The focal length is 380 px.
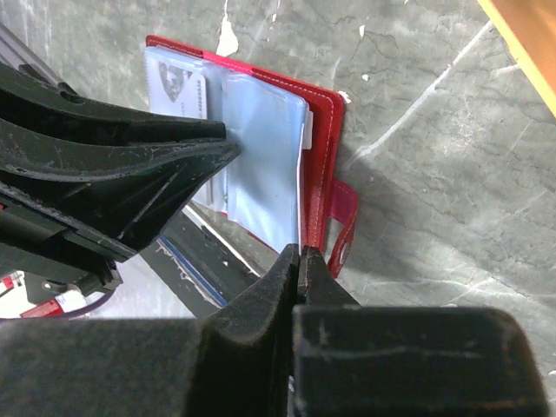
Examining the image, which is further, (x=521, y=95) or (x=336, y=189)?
(x=336, y=189)

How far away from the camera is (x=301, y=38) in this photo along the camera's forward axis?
6.66 inches

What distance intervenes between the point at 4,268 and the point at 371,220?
0.516 ft

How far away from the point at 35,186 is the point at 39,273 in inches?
1.70

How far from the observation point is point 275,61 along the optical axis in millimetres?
185

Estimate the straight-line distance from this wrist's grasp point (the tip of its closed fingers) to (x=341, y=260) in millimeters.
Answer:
49

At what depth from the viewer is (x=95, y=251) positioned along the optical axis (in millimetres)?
189

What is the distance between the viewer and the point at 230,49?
0.206 meters

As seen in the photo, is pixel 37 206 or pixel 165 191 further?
pixel 165 191

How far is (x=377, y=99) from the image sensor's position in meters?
0.151

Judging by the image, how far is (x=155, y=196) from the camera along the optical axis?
199 mm

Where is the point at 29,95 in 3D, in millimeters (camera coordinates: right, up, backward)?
(-96, 44, -156)

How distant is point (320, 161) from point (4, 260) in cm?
13.1

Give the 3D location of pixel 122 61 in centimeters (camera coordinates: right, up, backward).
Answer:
(-11.6, 11.2, -29.7)

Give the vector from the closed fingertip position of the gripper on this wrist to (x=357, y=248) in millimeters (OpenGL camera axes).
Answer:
(30, -3, -40)

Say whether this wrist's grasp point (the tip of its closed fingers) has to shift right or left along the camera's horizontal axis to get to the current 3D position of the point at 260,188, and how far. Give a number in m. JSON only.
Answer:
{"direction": "left", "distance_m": 0.020}

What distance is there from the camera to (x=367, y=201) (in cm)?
17.4

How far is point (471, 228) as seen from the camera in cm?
14.0

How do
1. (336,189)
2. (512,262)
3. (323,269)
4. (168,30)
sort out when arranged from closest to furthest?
(323,269)
(512,262)
(336,189)
(168,30)

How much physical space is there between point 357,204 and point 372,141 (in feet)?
0.104

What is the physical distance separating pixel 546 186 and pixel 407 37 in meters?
0.072

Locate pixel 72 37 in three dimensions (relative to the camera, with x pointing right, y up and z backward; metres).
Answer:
(-0.180, 0.151, -0.351)

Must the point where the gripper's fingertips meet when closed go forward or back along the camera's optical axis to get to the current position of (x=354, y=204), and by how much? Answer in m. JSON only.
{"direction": "forward", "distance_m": 0.027}

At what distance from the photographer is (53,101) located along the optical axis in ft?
0.538

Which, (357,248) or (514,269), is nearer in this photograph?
(514,269)

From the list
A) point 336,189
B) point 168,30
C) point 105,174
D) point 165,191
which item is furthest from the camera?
point 168,30
